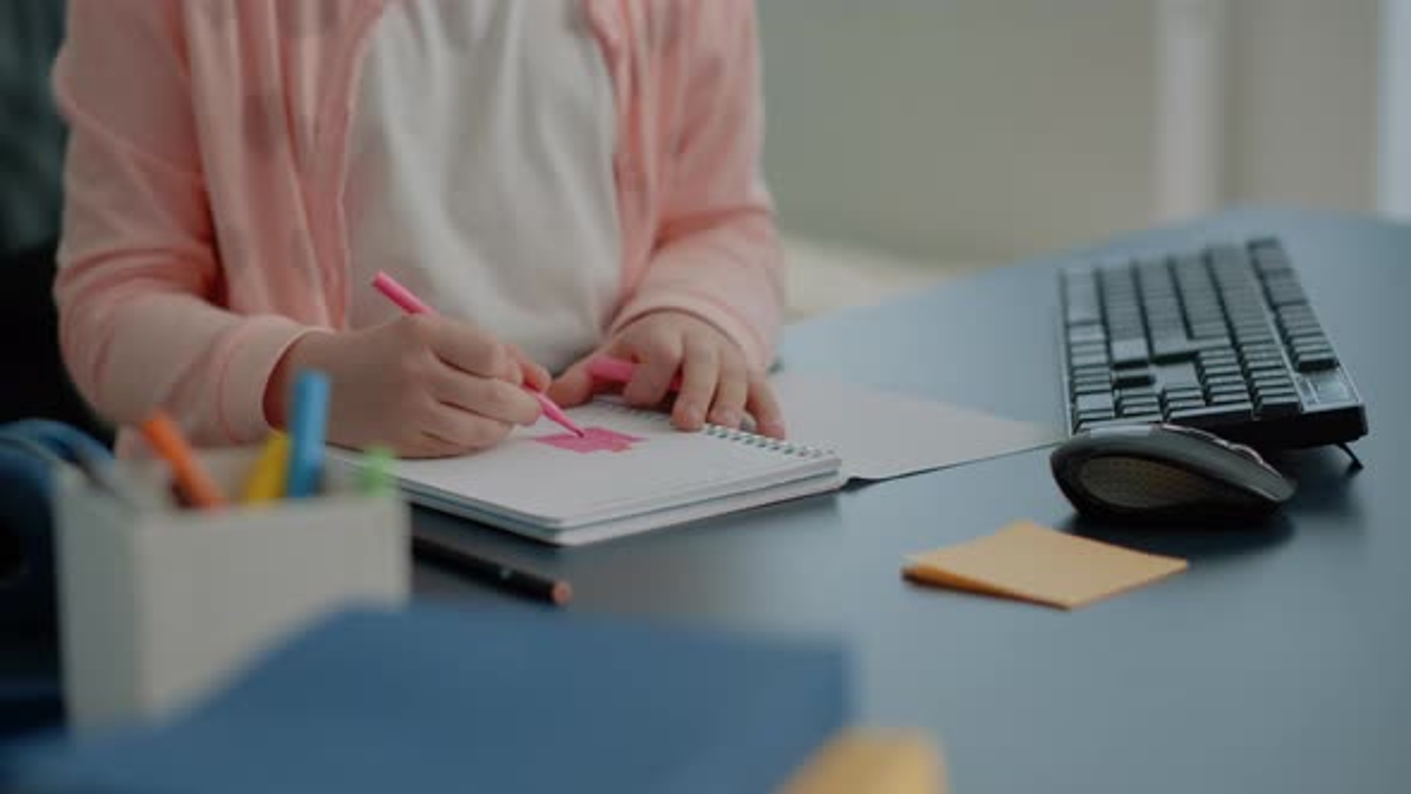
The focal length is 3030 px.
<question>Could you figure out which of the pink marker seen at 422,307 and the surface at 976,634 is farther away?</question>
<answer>pink marker seen at 422,307</answer>
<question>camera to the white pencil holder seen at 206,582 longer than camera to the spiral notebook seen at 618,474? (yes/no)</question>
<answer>No</answer>
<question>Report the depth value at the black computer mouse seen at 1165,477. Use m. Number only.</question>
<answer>1.195</answer>
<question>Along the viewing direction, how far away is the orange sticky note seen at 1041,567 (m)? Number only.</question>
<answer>1.145</answer>
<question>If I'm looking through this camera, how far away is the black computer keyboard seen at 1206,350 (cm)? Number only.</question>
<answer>140.1</answer>
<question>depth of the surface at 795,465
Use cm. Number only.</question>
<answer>124.8</answer>
